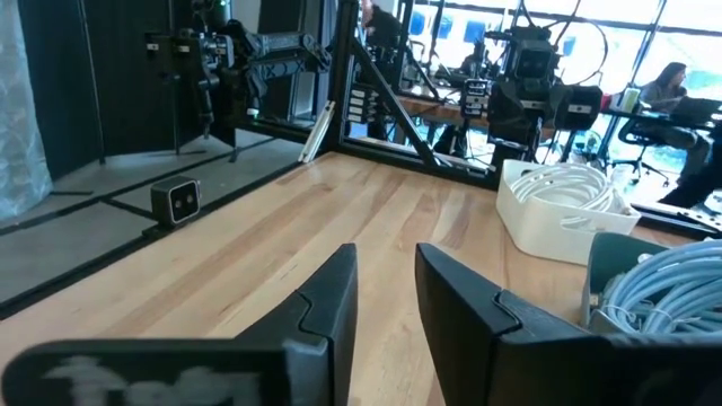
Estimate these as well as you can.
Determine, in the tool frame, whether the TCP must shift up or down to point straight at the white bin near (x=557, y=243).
Move down.
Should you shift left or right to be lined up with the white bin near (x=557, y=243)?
Right, I think.
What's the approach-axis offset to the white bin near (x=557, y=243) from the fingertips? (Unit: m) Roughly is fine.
The white bin near (x=557, y=243): 0.33 meters.
